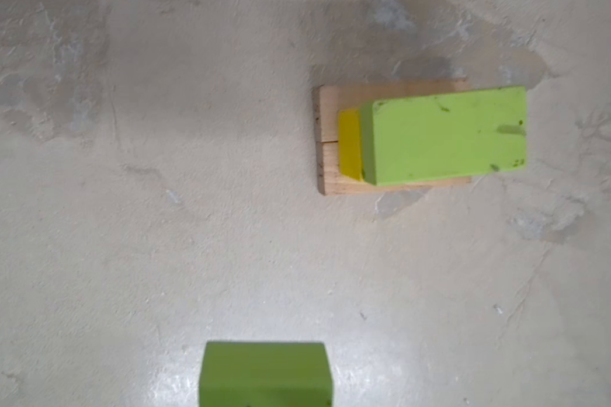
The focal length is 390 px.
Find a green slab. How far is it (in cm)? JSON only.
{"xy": [437, 136], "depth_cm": 14.3}
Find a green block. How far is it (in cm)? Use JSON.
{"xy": [266, 387], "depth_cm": 8.6}
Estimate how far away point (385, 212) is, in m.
0.21
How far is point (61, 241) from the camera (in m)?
0.20
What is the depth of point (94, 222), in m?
0.20
